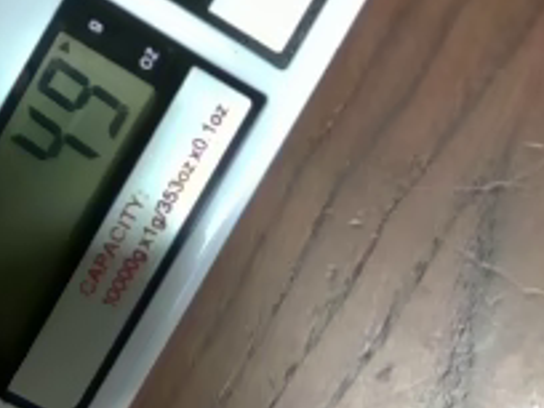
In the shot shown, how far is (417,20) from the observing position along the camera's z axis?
0.571 ft

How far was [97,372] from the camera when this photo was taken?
148mm

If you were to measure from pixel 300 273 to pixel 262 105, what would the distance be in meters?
0.04

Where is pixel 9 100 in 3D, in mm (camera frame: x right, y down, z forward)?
(-44, -18, 141)

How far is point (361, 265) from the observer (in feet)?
0.57

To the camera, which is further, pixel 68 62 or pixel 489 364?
pixel 489 364

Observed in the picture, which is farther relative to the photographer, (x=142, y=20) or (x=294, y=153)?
(x=294, y=153)

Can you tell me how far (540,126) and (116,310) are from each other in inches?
3.54

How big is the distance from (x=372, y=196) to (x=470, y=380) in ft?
0.13

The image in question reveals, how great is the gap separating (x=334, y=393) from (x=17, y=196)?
7.3 cm

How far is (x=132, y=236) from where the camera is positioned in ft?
0.49

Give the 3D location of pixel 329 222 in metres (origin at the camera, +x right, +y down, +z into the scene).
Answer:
(0.010, 0.004, 0.172)

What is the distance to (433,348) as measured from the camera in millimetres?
176

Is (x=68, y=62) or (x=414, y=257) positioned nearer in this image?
(x=68, y=62)

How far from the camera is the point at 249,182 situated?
0.15 metres

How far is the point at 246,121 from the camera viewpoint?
153 millimetres

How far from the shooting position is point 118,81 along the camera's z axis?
0.15 meters

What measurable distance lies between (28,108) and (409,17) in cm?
7.6

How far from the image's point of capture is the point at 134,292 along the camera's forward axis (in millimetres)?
149

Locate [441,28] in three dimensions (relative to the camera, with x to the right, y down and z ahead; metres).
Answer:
(0.031, -0.034, 0.175)
